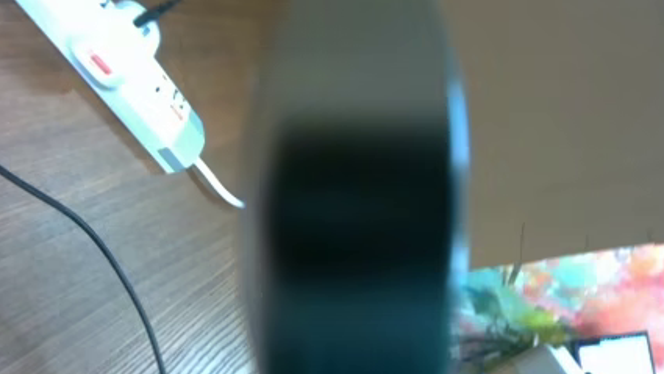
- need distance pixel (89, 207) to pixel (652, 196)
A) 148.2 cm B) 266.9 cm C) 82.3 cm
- C)
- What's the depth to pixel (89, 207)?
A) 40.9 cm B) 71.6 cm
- A)
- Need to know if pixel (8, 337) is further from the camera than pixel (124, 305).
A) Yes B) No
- B)
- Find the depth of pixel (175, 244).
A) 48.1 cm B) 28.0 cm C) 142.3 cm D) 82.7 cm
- A)
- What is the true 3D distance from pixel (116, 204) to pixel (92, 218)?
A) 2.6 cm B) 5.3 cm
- A)
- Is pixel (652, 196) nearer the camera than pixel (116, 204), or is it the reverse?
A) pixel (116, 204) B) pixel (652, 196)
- A)
